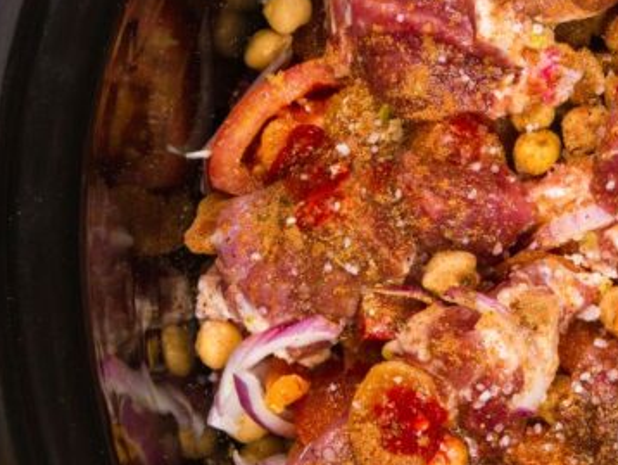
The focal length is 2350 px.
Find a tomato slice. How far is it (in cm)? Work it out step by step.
Location: (254, 121)
Endpoints: (211, 184), (313, 57)
Apparent span = √((313 − 211)² + (184 − 57)²) = 163 px
True span ≈ 4.0 cm
Depth = focal length × true span ÷ apparent span = 2350 × 4.0 ÷ 163 = 57.7 cm
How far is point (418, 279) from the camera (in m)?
0.57
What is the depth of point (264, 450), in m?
0.59
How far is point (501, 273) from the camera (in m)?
0.58
